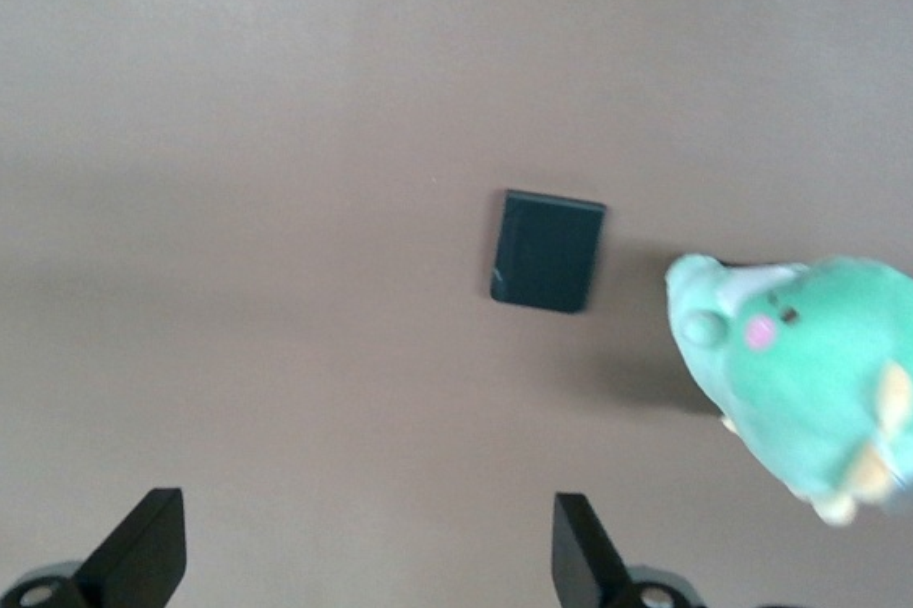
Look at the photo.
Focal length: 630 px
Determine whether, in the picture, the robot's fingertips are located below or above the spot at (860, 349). below
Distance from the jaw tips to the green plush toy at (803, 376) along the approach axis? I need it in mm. around 131 millimetres
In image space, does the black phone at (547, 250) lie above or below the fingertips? above
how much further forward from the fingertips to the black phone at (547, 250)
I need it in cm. around 30.7 centimetres
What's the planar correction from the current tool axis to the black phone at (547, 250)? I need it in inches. right: 4.4 inches, then up: 1.8 inches
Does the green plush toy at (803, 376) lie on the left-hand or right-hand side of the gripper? right
